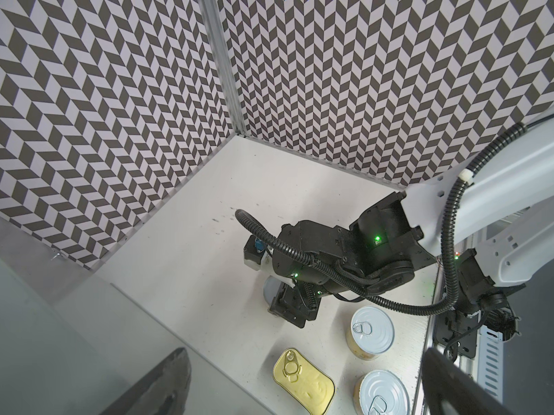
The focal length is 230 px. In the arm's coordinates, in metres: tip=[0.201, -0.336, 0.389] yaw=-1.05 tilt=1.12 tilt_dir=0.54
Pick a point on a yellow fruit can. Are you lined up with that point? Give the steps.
Yellow fruit can: at (302, 379)
Spot straight below the gripper: (309, 403)
Offset right in the picture ≈ -0.011 m
Offset up in the picture ≈ 0.029 m
Picture right, in the arm's axes = (cos(yaw), sin(yaw)) = (cos(-1.05), sin(-1.05)) = (0.498, -0.867)
Picture up, in the arm's axes = (-sin(yaw), cos(yaw)) = (0.867, 0.498)
Move = offset right × picture right + offset up × picture up = -0.011 × (0.498, -0.867) + 0.029 × (0.867, 0.498) = (0.020, 0.024) m
Target = tip + move = (0.201, -0.336) + (0.020, 0.024) = (0.221, -0.312) m
Length of the move = √(0.020² + 0.024²) = 0.031 m
Lined up (within 0.02 m)? 0.031 ≥ 0.02, so no
